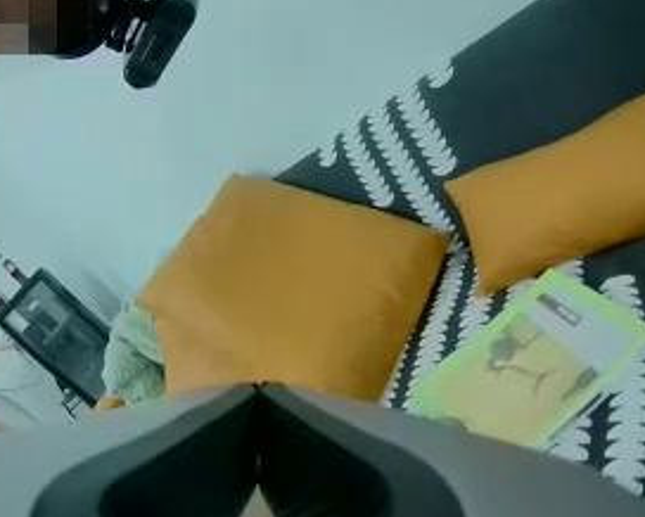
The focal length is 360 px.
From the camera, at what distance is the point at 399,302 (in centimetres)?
61.0

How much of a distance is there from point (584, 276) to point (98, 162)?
1365 mm

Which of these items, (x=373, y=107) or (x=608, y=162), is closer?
(x=608, y=162)

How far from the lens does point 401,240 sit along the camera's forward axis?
0.65 m

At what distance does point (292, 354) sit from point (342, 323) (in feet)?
0.31

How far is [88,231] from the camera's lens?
4.963 feet

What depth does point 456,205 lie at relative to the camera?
1.945ft

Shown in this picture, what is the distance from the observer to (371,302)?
60.5cm

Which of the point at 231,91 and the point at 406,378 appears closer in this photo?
the point at 406,378

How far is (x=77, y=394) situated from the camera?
168.4cm

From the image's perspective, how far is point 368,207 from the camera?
2.349 feet

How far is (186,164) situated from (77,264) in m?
1.51

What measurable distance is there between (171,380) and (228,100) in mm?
646

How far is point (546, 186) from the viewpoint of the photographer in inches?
18.22

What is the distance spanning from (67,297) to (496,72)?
2.06 metres

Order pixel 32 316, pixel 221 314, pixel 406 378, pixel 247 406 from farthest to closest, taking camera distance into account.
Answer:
pixel 32 316 > pixel 221 314 > pixel 406 378 > pixel 247 406

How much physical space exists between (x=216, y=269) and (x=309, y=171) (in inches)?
11.35

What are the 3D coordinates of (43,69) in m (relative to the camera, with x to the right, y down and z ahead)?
(-0.896, -0.601, 0.863)

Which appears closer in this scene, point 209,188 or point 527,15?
point 527,15

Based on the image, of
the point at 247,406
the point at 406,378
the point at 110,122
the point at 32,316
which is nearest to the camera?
the point at 247,406

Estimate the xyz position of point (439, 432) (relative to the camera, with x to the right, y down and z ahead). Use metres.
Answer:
(0.029, 0.043, 0.085)

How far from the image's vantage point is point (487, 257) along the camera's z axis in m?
0.54

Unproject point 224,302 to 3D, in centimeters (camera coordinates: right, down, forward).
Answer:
(-18.7, 8.7, 67.5)
